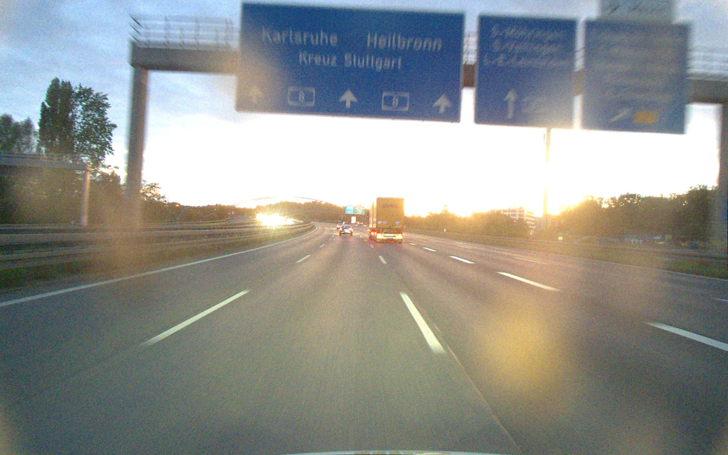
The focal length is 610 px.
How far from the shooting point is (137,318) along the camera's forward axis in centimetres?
1008

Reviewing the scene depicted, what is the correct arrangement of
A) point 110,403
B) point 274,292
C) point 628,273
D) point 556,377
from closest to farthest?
point 110,403
point 556,377
point 274,292
point 628,273

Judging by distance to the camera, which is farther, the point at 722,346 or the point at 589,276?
the point at 589,276

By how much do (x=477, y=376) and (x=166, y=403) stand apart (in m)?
3.07

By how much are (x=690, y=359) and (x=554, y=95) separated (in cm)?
1846

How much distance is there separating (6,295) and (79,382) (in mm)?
8389

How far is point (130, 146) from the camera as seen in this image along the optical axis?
24.8 m

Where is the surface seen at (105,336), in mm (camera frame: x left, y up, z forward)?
(3633, -1475, 8419)

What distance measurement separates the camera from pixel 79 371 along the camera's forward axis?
6.42 metres

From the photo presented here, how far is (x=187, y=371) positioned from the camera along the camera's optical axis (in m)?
6.53

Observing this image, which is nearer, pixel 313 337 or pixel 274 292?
pixel 313 337

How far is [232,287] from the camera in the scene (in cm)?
1516

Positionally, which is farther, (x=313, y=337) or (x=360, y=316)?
(x=360, y=316)

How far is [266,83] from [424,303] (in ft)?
48.5

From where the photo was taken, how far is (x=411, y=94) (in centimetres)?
2444

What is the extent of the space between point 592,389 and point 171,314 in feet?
23.6

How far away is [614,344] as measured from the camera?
8123mm

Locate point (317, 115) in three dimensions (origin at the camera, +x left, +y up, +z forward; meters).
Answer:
(2.09, 4.12, 24.41)

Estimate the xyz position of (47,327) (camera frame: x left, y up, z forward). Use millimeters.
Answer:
(4777, -1470, 9070)

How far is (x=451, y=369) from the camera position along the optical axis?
6.67m

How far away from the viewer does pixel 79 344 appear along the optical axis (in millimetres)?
7776

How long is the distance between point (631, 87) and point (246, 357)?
21.7 metres

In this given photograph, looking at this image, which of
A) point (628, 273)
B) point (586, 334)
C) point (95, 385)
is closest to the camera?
point (95, 385)
